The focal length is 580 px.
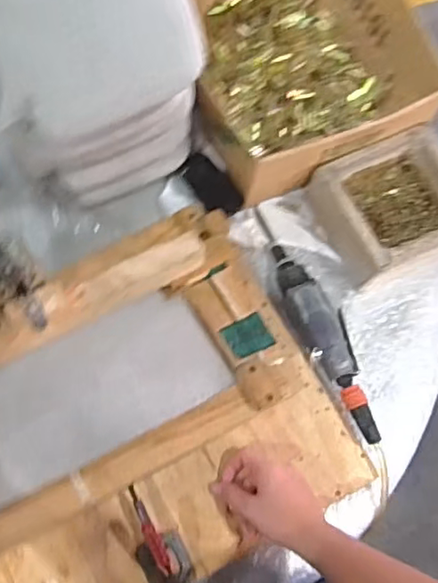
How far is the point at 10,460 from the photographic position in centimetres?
63.6

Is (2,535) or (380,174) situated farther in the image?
(380,174)

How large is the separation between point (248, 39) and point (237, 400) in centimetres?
56.8

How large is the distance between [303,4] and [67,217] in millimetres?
515

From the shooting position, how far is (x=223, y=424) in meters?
0.706

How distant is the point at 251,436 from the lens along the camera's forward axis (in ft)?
2.442

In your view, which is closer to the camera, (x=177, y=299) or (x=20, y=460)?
(x=20, y=460)

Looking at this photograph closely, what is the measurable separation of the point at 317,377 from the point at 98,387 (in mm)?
287

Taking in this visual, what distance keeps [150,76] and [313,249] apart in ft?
1.121

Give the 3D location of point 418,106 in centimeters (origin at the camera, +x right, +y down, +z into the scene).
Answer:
(25.0, -23.1, 82.1)

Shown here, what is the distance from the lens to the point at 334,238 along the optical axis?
843 mm

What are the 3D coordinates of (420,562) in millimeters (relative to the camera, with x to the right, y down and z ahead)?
(466, 634, 1360)

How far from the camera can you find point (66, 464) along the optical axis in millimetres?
653

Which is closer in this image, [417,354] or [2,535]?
[2,535]

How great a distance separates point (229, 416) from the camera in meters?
0.708

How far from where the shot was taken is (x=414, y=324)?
82.9cm

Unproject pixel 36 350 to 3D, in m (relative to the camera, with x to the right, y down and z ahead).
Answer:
(-0.215, 0.070, 0.664)

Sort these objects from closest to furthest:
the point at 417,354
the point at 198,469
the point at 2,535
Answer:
the point at 2,535
the point at 198,469
the point at 417,354

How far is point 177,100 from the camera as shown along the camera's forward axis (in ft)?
2.269

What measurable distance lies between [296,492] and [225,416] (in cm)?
12.2

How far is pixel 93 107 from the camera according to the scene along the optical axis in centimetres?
59.9

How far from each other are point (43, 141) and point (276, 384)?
382mm

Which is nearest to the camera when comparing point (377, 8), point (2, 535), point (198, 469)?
point (2, 535)
